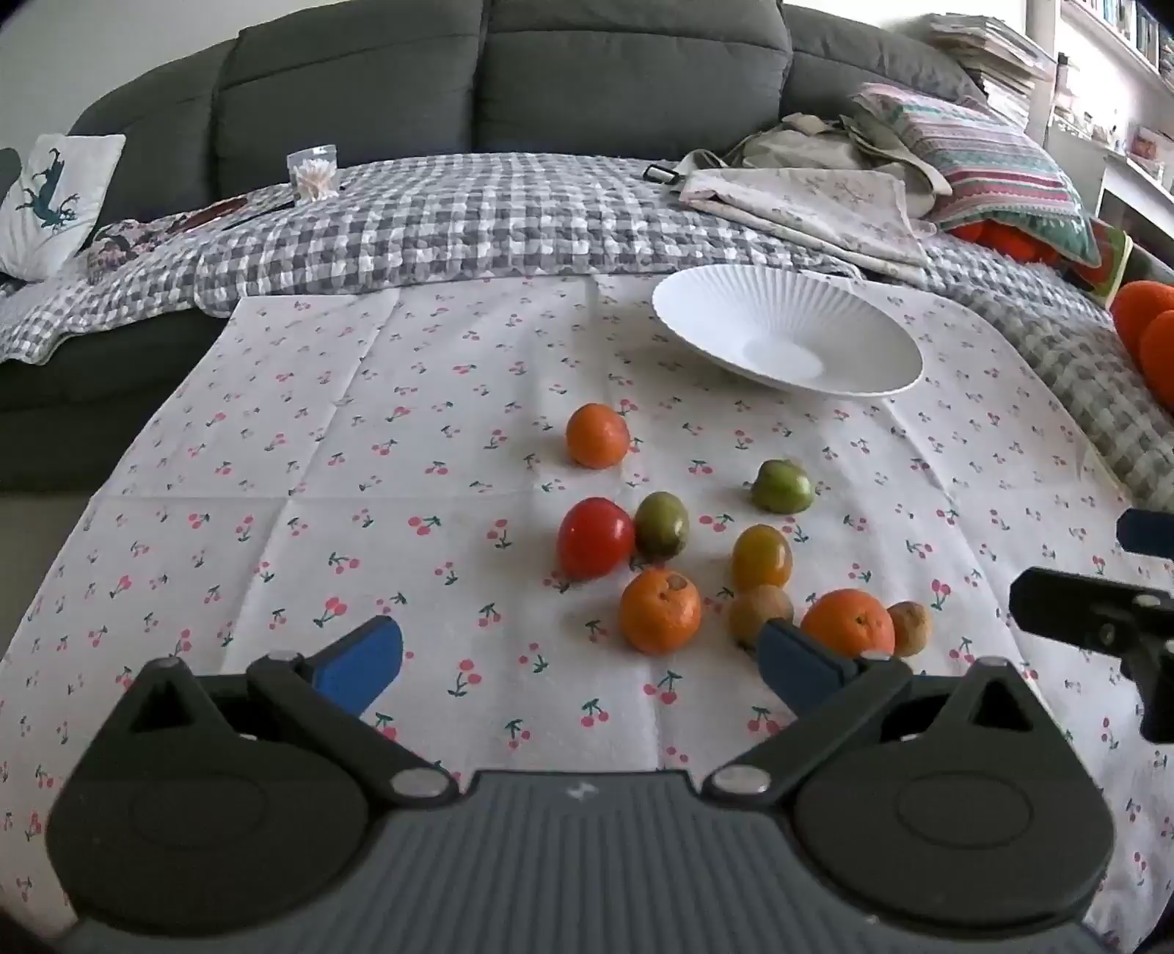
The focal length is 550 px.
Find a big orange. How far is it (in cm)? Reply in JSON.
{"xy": [850, 621], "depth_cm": 19.5}
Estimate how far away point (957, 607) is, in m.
0.232
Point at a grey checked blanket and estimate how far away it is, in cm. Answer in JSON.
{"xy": [507, 213], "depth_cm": 51.3}
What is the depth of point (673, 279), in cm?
41.9
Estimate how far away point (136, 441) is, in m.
0.335
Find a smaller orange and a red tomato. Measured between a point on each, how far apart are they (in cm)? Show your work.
Smaller orange: pixel (658, 604), depth ≈ 21.5 cm
Red tomato: pixel (596, 538), depth ≈ 23.8 cm
Gap in the image plane ≈ 3.5 cm
Depth gap = 23.8 - 21.5 = 2.3 cm
Total distance = sqrt(gap in the image plane^2 + depth gap^2) = sqrt(3.5^2 + 2.3^2) = 4.2 cm
